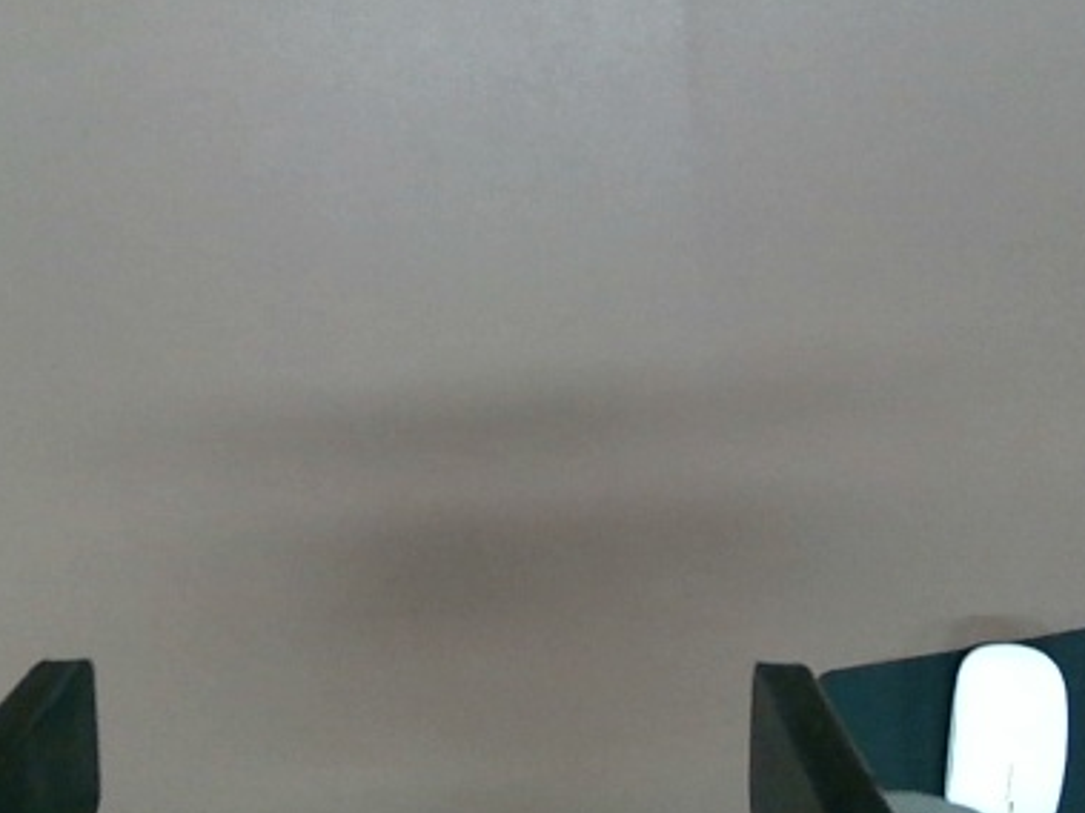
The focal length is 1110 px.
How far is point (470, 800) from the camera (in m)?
0.612
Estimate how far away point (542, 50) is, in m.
0.553
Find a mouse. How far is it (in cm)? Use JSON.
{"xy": [1009, 731], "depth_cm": 56.2}
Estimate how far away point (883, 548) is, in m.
0.580
